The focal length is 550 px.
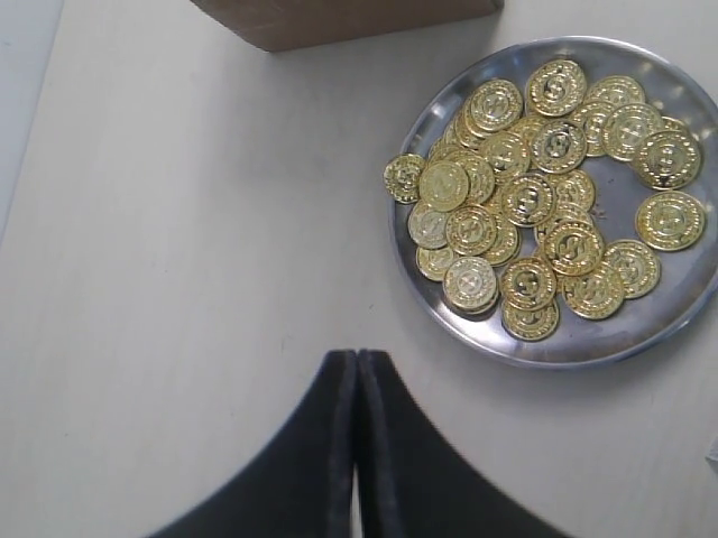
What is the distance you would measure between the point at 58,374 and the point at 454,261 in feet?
1.372

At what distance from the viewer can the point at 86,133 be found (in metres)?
0.561

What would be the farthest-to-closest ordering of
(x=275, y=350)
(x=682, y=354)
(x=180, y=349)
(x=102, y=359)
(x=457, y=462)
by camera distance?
1. (x=102, y=359)
2. (x=180, y=349)
3. (x=275, y=350)
4. (x=682, y=354)
5. (x=457, y=462)

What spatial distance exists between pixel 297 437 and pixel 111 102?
1.800 feet

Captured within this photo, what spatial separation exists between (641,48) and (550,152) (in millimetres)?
75

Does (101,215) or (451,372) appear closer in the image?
(451,372)

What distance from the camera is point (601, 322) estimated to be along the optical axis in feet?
1.073

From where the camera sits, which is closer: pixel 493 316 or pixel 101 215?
pixel 493 316

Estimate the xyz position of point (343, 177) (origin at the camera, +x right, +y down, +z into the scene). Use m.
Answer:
(-0.010, -0.051, 0.421)

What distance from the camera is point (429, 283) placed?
371 mm

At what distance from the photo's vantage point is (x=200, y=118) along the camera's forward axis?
494 mm

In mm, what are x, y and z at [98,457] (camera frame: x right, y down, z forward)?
(-237, 196, 512)

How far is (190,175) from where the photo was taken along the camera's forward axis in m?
0.493

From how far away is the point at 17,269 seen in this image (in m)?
0.593

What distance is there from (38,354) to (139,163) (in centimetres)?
22.6

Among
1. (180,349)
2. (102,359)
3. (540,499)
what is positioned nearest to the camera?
(540,499)

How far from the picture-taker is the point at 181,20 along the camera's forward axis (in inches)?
20.26

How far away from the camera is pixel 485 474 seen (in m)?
0.352

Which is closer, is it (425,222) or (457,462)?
(457,462)

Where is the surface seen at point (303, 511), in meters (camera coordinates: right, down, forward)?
(-0.006, 0.030, 0.063)

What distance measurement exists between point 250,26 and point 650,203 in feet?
0.969

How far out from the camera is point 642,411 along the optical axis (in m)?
0.316

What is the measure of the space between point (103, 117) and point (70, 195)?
0.087 meters
